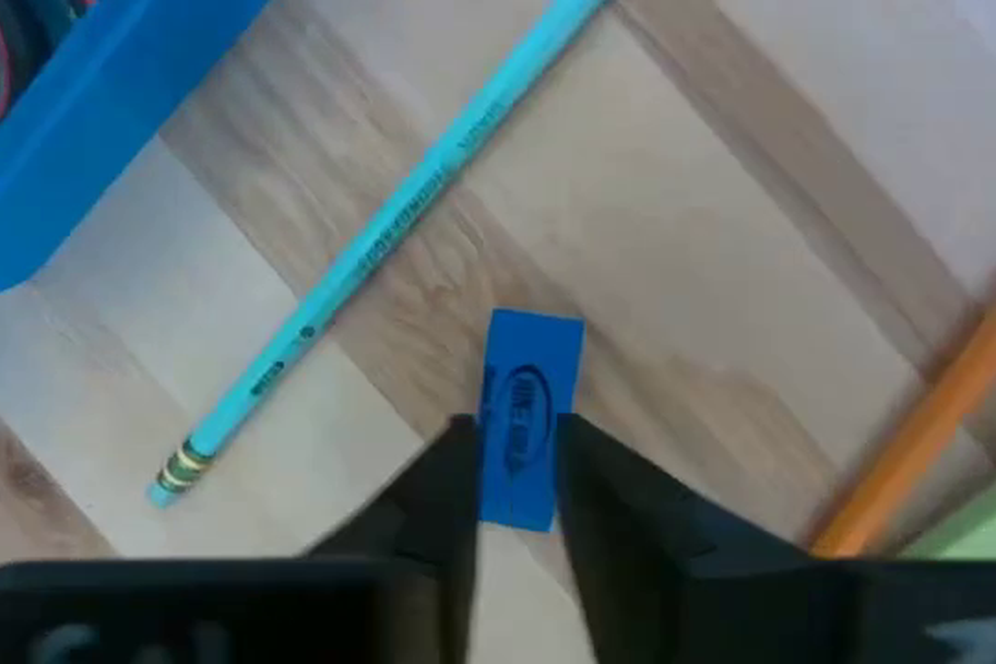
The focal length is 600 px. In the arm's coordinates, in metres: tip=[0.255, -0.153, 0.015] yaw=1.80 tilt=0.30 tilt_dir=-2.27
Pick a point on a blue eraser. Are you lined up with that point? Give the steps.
Blue eraser: at (522, 419)
Spot straight below the gripper: (521, 420)
Gap right in the image: about 0.000 m
Gap up in the image: about 0.000 m
Image right, in the arm's axes = (cos(yaw), sin(yaw)) = (cos(1.80), sin(1.80)) = (-0.227, 0.974)
Image up, in the arm's axes = (-sin(yaw), cos(yaw)) = (-0.974, -0.227)
Move = gap right * image right + gap up * image up = 0.000 * (-0.227, 0.974) + 0.000 * (-0.974, -0.227) = (0.000, 0.000) m
Goal = tip + move = (0.255, -0.153) + (0.000, 0.000) = (0.255, -0.153) m
Length of the move = sqrt(0.000^2 + 0.000^2) = 0.000 m
Lined up (within 0.02 m)? 0.000 < 0.02, so yes
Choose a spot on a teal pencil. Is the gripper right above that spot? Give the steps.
Teal pencil: at (380, 248)
Spot straight below the gripper: (521, 420)
Gap right in the image: about -0.033 m
Gap up in the image: about 0.036 m
Image right, in the arm's axes = (cos(yaw), sin(yaw)) = (cos(1.80), sin(1.80)) = (-0.227, 0.974)
Image up, in the arm's axes = (-sin(yaw), cos(yaw)) = (-0.974, -0.227)
Move = gap right * image right + gap up * image up = -0.033 * (-0.227, 0.974) + 0.036 * (-0.974, -0.227) = (-0.028, -0.040) m
Goal = tip + move = (0.255, -0.153) + (-0.028, -0.040) = (0.227, -0.193) m
Length of the move = sqrt((-0.028)^2 + (-0.040)^2) = 0.049 m
Lined up (within 0.02 m)? 0.049 >= 0.02, so no
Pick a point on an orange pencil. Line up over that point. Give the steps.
Orange pencil: at (947, 404)
Spot straight below the gripper: (521, 420)
Gap right in the image: about 0.084 m
Gap up in the image: about 0.005 m
Image right, in the arm's axes = (cos(yaw), sin(yaw)) = (cos(1.80), sin(1.80)) = (-0.227, 0.974)
Image up, in the arm's axes = (-sin(yaw), cos(yaw)) = (-0.974, -0.227)
Move = gap right * image right + gap up * image up = 0.084 * (-0.227, 0.974) + 0.005 * (-0.974, -0.227) = (-0.024, 0.081) m
Goal = tip + move = (0.255, -0.153) + (-0.024, 0.081) = (0.231, -0.072) m
Length of the move = sqrt((-0.024)^2 + 0.081^2) = 0.084 m
Lined up to begin with (within 0.02 m)? 0.084 >= 0.02, so no
